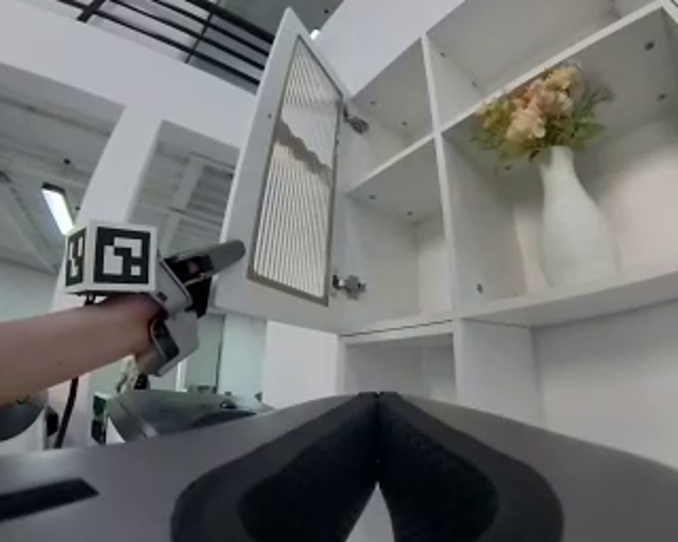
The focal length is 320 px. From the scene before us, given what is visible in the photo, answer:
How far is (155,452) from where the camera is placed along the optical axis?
0.073 metres

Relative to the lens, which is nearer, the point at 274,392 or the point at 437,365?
the point at 437,365

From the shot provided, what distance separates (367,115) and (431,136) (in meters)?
0.379

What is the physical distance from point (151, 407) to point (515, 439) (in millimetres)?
978

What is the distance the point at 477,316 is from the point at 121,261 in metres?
0.407

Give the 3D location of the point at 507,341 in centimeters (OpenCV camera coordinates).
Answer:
(26.2, 11.7, 46.0)

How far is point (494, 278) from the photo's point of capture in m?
0.484

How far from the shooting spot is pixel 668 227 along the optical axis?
34.8 cm

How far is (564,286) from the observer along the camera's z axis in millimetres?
299

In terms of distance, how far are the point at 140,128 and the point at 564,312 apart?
1.880m

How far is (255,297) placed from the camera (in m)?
0.450

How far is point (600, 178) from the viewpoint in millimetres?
450

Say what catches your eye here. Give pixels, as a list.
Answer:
- door (289,197)

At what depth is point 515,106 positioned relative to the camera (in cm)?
37.8

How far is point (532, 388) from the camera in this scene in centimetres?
47.8

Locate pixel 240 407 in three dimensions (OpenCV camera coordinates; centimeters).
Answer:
(-25.9, 35.6, 80.6)

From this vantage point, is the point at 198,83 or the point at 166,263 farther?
the point at 198,83
